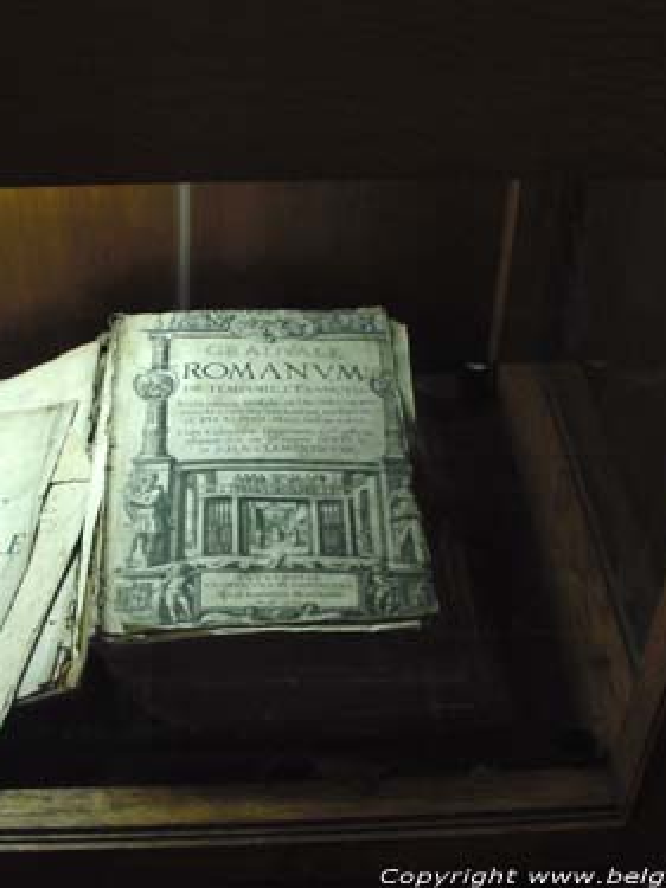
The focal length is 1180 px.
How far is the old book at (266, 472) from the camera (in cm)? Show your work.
Endpoints: (99, 512), (420, 512)
Real size ≈ 23.6 cm
Apparent size = 420 − 99 = 321 px
Distance = focal length × real size ÷ apparent size = 1180 × 23.6 ÷ 321 = 86.8 cm
